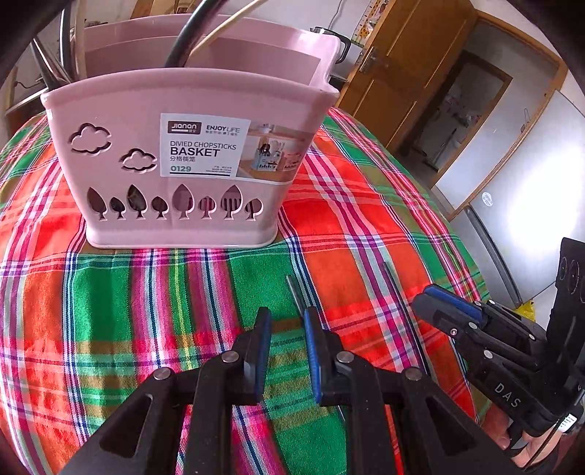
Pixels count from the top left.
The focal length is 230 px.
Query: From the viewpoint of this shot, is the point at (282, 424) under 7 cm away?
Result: no
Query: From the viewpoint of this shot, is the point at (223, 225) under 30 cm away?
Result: yes
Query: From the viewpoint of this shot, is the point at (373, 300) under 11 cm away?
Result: no
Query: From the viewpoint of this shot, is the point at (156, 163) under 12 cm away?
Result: yes
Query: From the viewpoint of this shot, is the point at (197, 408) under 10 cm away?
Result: yes
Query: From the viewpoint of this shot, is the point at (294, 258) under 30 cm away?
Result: yes
